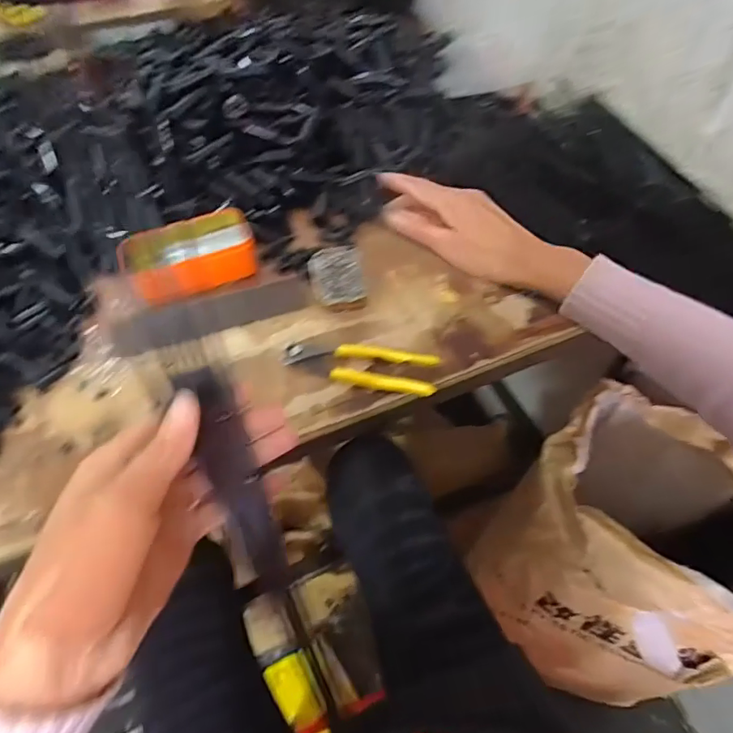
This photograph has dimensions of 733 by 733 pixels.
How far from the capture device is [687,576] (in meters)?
0.53

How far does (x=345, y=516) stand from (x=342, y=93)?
58.5 centimetres

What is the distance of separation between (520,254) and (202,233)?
0.38m

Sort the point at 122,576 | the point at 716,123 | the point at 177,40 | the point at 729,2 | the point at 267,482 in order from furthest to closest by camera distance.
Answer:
the point at 267,482, the point at 177,40, the point at 716,123, the point at 729,2, the point at 122,576

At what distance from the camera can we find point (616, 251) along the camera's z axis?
1.929 ft

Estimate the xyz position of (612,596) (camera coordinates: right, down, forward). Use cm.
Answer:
(29.9, 27.9, 60.5)

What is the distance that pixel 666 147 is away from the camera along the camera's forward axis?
604mm

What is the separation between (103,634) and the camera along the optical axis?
0.20 meters

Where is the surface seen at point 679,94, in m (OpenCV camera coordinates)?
(0.353, -0.306, 0.561)

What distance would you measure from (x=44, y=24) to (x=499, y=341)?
3.465 feet

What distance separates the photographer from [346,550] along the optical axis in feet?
1.76

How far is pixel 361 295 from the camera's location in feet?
1.91

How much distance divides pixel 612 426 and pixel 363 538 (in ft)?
1.58

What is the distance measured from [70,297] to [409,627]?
562 millimetres

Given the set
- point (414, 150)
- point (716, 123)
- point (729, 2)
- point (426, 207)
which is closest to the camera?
point (426, 207)

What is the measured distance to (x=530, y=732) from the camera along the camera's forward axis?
1.730ft

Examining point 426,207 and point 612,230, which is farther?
point 612,230

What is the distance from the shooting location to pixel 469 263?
409 mm

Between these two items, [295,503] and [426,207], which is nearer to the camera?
[426,207]

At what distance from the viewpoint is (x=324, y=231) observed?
65.2 cm

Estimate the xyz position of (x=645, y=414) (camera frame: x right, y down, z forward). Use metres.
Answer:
(0.403, 0.070, 0.721)

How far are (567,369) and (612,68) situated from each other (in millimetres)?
523

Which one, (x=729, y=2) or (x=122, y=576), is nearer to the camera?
(x=122, y=576)
